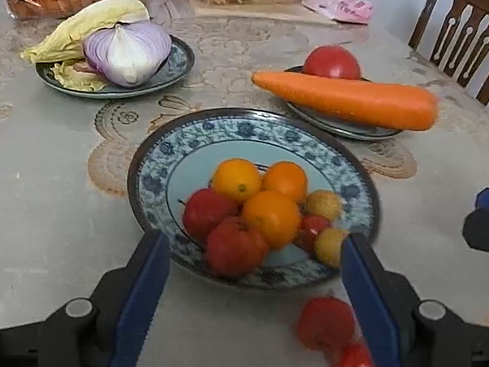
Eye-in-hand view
From the carrot seen at 390,105, the spot where the blue-patterned plate seen at 177,161 is lies, in the camera's frame, 184 mm to the left, 49 mm down and 52 mm back.
For the larger red fruit seen at 327,60 to be centred across the width of the image, it must move to the left.
Toward the larger red fruit seen at 327,60, the blue-patterned plate seen at 177,161 must move in the image in this vertical direction: up.
